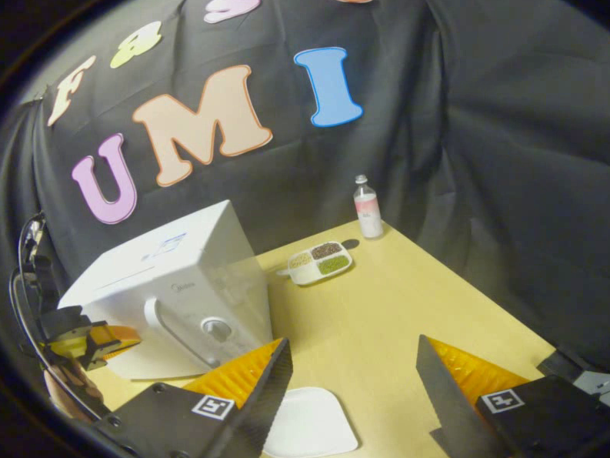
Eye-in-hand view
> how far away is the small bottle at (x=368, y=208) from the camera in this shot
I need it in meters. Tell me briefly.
I'd estimate 0.594 m.
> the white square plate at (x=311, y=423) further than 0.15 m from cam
Yep
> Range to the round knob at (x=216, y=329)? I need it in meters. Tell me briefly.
0.301 m from the camera.
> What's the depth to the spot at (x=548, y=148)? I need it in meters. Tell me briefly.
Approximately 0.343 m.
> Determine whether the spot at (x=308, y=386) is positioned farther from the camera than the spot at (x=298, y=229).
Nope
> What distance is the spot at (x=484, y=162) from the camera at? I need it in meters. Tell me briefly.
Somewhere near 0.572 m.
